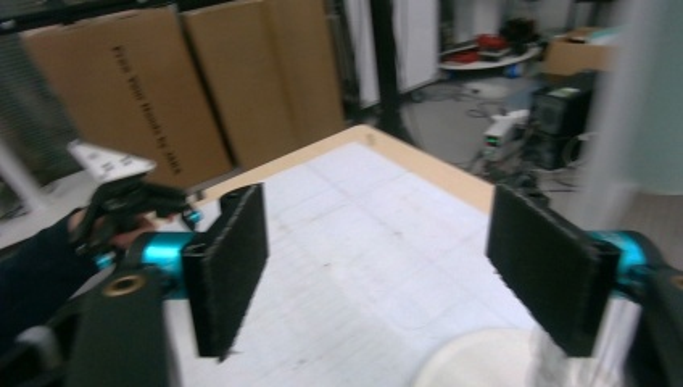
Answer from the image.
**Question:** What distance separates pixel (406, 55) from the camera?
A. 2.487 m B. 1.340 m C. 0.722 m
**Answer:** A

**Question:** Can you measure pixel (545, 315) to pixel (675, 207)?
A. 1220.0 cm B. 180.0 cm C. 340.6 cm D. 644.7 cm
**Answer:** B

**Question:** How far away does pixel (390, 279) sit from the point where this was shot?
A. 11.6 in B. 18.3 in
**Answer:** B

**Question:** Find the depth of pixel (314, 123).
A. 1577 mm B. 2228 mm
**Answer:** B

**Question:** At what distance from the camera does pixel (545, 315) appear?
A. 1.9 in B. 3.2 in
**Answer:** B

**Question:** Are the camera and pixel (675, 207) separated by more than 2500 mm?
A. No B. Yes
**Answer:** A

